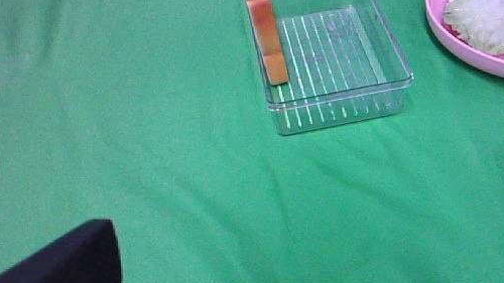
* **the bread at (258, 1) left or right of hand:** Left
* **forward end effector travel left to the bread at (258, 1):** 0.33 metres
